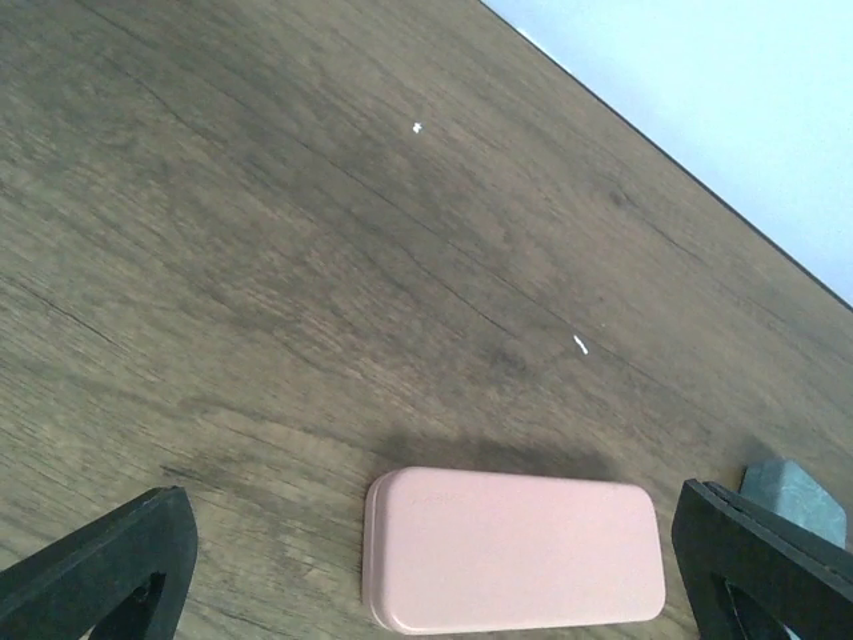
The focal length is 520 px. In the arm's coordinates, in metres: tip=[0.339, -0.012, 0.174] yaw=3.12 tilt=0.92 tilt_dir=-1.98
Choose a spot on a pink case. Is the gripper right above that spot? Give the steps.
Pink case: pixel (472, 550)
Where the gripper would land: (272, 533)
Gap right in the image ~ 0.084 m
Gap up in the image ~ -0.007 m
Image right, in the arm's axes = (cos(yaw), sin(yaw)) = (cos(3.12), sin(3.12)) = (-1.000, 0.022)
Image up, in the arm's axes = (-sin(yaw), cos(yaw)) = (-0.022, -1.000)
Move = gap right * image right + gap up * image up = 0.084 * (-1.000, 0.022) + (-0.007) * (-0.022, -1.000) = (-0.084, 0.009) m
Goal = tip + move = (0.339, -0.012) + (-0.084, 0.009) = (0.255, -0.003) m
Distance to move = sqrt((-0.084)**2 + 0.009**2) = 0.084 m
Lined up (within 0.02 m)? 0.084 >= 0.02, so no
